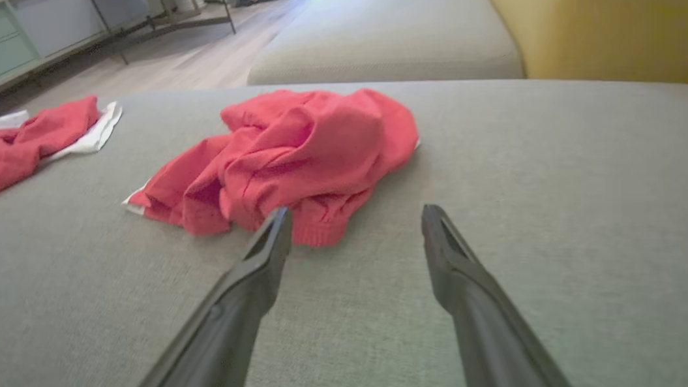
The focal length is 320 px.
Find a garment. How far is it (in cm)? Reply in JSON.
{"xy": [315, 143], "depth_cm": 18.9}
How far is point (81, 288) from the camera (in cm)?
23.7
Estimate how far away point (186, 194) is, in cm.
22.8
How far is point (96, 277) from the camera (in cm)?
24.1
